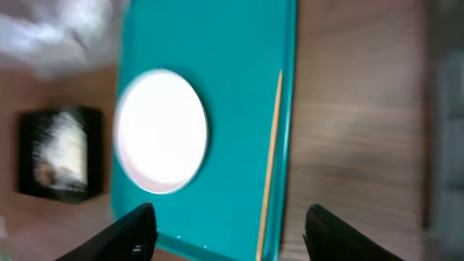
Should the gripper head left in the camera's view if it wants to get sideways closer to the chopstick located at column 270, row 167? Answer in JSON.
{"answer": "no"}

If the gripper's shell got scuffed by the chopstick located at column 270, row 167, which side, left or right in the camera's view, would the scuff least likely be on? Answer in JSON.
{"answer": "left"}

